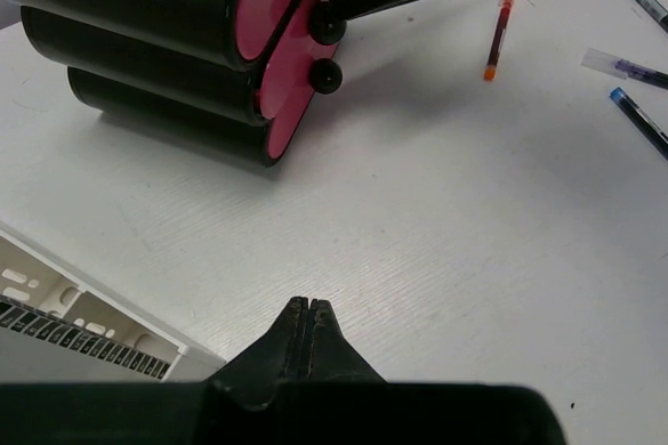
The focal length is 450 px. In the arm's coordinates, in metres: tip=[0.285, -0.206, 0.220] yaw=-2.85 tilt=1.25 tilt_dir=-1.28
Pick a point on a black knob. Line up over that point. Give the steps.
Black knob: at (327, 29)
Spot straight below the gripper: (324, 378)
Error right in the picture ~ 0.002 m
Error up in the picture ~ 0.257 m
Picture right, in the arm's axes = (cos(yaw), sin(yaw)) = (cos(-2.85), sin(-2.85)) = (-0.958, -0.287)
Picture up, in the arm's axes = (-sin(yaw), cos(yaw)) = (0.287, -0.958)
Move = error right * picture right + error up * picture up = 0.002 * (-0.958, -0.287) + 0.257 * (0.287, -0.958) = (0.072, -0.247) m
New position = tip + move = (0.285, -0.206) + (0.072, -0.247) = (0.357, -0.453) m
Length of the move = sqrt(0.072**2 + (-0.247)**2) = 0.257 m
Lined up already (within 0.02 m)? 0.257 >= 0.02, so no
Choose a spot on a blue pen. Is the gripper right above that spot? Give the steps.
Blue pen: at (653, 134)
Spot straight below the gripper: (324, 378)
Error right in the picture ~ 0.295 m
Error up in the picture ~ 0.212 m
Picture right, in the arm's axes = (cos(yaw), sin(yaw)) = (cos(-2.85), sin(-2.85)) = (-0.958, -0.287)
Picture up, in the arm's axes = (-sin(yaw), cos(yaw)) = (0.287, -0.958)
Move = error right * picture right + error up * picture up = 0.295 * (-0.958, -0.287) + 0.212 * (0.287, -0.958) = (-0.222, -0.288) m
New position = tip + move = (0.285, -0.206) + (-0.222, -0.288) = (0.063, -0.494) m
Length of the move = sqrt((-0.222)**2 + (-0.288)**2) = 0.364 m
Lined up (within 0.02 m)? 0.364 >= 0.02, so no
